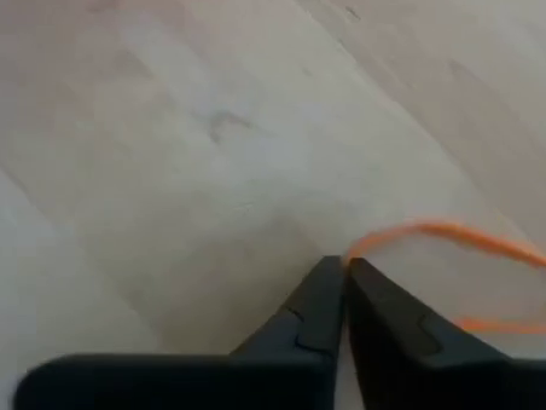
What distance separates the spot at pixel (91, 399) from the camera? Tell me briefly.
=> 3.7 cm from the camera.
How far back from the lens is the spot at pixel (412, 208)? Answer in a sentence.
=> Its depth is about 9.6 cm.
please estimate depth for the spot at pixel (5, 361)
Answer in a sentence.
=> The camera is 9.6 cm from the spot at pixel (5, 361).
How much is the distance from the spot at pixel (412, 208) to the spot at pixel (42, 263)? Answer in a sentence.
=> It's about 9.0 cm.
How far does the camera sit from the spot at pixel (329, 247)? Tell me briefly.
=> 9.6 cm or so.
The spot at pixel (9, 32) is how far from the camera? Tell me briefly.
=> 10.0 cm, roughly.
